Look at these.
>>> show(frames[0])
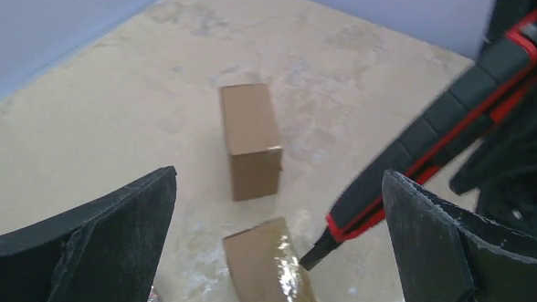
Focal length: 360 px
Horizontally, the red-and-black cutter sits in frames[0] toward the right.
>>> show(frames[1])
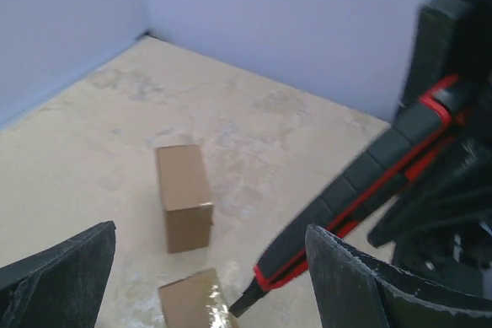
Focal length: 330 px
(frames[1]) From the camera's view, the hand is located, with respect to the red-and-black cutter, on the left.
